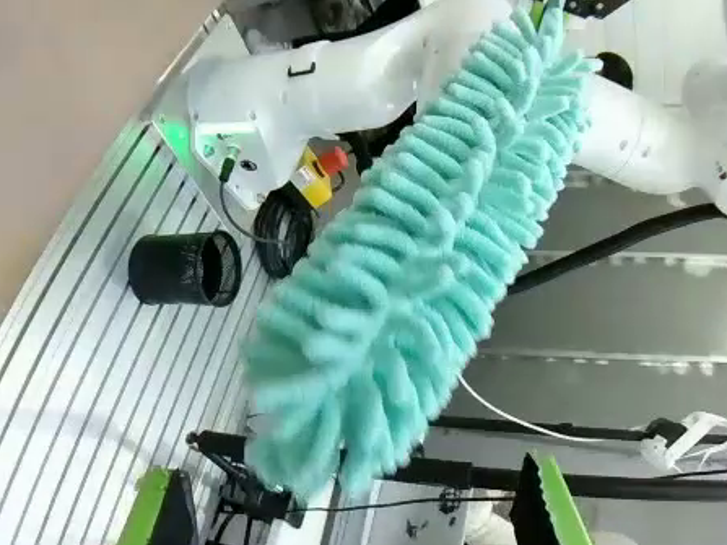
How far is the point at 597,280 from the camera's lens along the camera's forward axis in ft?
9.073

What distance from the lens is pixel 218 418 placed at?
2.526ft

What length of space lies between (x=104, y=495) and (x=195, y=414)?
0.594 feet

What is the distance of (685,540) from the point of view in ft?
6.919

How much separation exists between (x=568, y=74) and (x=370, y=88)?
14.78 inches

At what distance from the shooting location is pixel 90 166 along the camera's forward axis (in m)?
0.388

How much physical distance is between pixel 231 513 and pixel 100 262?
0.400 m

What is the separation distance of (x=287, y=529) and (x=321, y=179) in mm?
507

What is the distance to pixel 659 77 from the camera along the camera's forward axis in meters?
3.170

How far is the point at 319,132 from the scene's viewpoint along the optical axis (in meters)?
0.696

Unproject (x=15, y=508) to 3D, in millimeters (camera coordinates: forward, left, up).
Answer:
(448, 321, -216)

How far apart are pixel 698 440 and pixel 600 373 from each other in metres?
1.491

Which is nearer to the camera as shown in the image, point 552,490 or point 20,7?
point 552,490

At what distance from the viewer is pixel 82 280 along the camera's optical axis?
54.9 cm

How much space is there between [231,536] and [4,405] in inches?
16.55

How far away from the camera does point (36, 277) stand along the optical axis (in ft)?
1.622

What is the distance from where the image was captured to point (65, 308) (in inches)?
20.84

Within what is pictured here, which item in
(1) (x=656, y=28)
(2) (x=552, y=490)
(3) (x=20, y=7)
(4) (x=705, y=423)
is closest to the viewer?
(2) (x=552, y=490)

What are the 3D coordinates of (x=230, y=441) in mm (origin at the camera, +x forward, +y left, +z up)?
(559, 132, -168)

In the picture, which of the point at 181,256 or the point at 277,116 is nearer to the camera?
the point at 181,256

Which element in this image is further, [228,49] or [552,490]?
[228,49]

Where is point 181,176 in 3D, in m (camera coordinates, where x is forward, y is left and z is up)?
(0.692, 0.221, 0.120)

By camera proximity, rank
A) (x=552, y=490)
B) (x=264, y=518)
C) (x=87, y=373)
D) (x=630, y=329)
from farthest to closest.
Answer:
(x=630, y=329) > (x=264, y=518) > (x=87, y=373) > (x=552, y=490)
